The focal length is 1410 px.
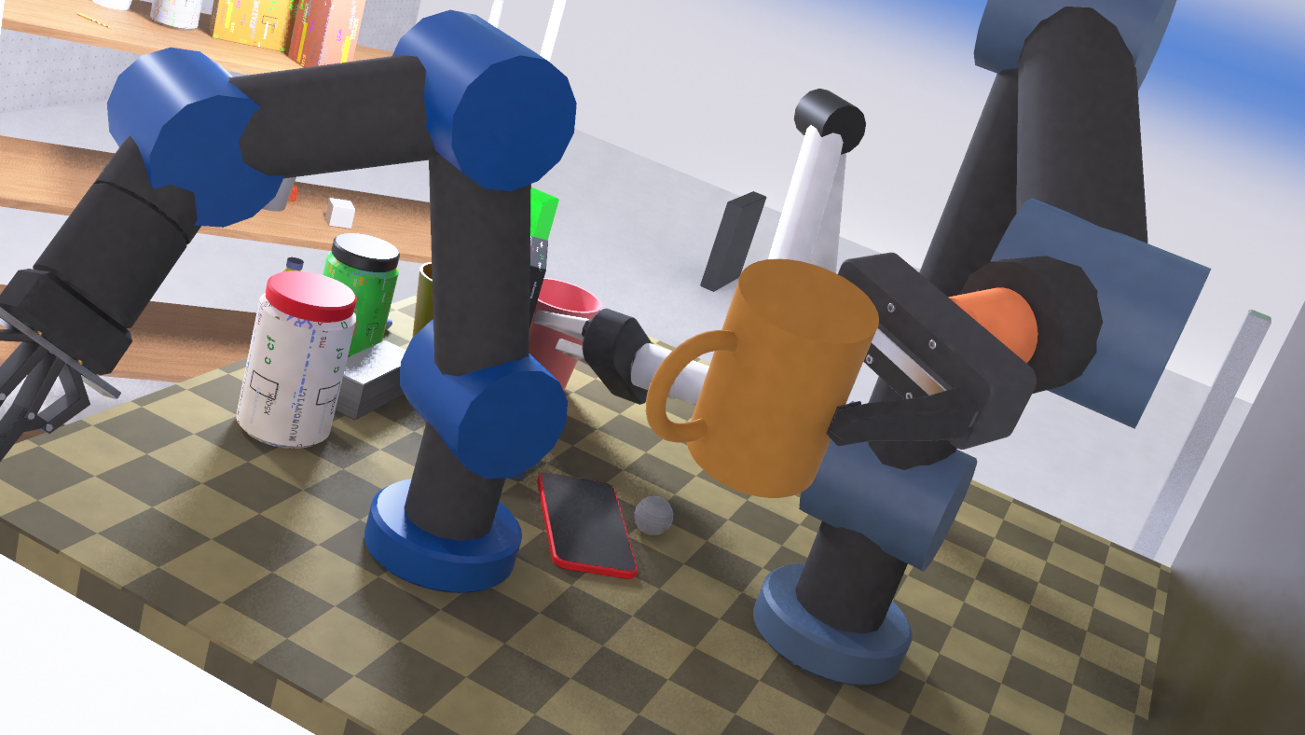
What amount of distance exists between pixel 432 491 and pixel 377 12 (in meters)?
5.20

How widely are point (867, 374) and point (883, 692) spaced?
326.5 centimetres

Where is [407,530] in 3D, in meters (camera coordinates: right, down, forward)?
(-0.195, 0.130, 1.121)

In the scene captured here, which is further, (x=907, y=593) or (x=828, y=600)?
(x=907, y=593)

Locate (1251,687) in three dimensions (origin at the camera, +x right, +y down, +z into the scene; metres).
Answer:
(0.383, 0.205, 0.900)

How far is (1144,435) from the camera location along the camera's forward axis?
4654mm

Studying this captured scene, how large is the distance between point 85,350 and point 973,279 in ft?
1.90

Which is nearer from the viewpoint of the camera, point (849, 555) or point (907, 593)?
point (849, 555)

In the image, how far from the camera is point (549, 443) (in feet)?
3.65

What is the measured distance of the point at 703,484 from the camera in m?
1.43

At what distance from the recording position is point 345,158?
97.8 centimetres

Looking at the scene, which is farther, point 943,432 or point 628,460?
point 628,460

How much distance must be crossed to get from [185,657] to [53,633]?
1357 millimetres

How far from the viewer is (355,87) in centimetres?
96.0

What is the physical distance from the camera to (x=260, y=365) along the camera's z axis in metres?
1.22

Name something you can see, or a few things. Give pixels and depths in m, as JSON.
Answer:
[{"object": "phone", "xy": [585, 526], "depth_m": 1.267}, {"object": "block", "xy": [370, 380], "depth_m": 1.336}]

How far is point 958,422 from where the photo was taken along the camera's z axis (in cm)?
71.8

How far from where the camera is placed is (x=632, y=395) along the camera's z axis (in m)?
1.40
